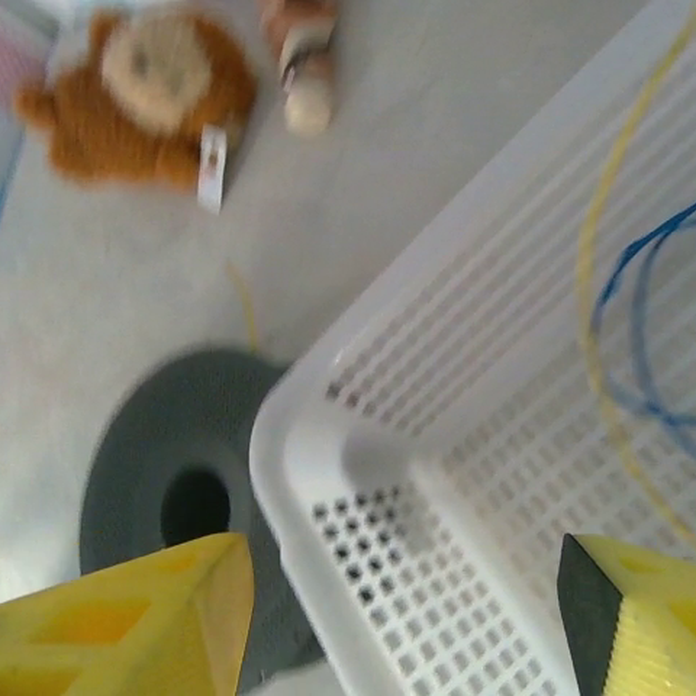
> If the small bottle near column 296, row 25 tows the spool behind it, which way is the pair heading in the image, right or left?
right
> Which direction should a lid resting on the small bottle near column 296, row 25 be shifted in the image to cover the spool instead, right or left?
left
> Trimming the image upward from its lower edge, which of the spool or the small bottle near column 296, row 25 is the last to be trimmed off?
the small bottle
